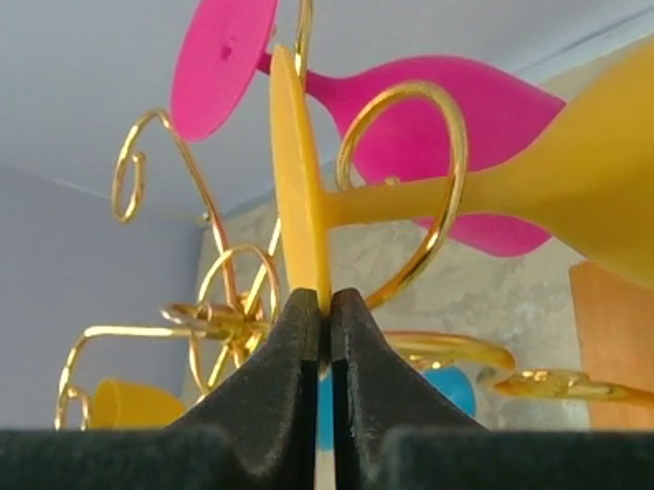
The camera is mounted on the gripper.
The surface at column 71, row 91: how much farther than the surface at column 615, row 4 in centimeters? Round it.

19 centimetres

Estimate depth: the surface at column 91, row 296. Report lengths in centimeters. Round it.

96 centimetres

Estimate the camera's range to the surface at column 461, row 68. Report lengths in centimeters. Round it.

29 centimetres

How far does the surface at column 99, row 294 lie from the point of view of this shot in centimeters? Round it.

97 centimetres

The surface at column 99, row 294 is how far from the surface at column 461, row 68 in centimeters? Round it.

78 centimetres

